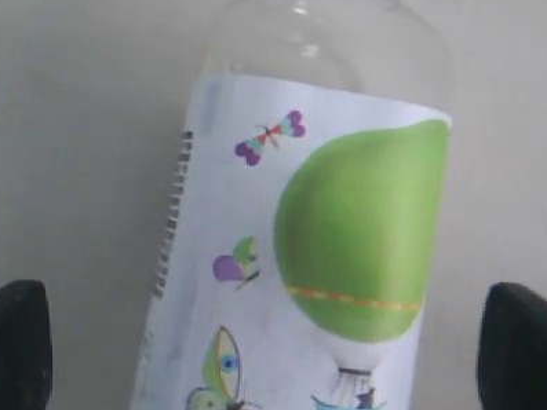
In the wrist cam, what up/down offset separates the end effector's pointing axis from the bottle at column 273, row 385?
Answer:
Down by 1.8 cm.
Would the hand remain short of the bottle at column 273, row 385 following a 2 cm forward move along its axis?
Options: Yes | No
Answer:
No
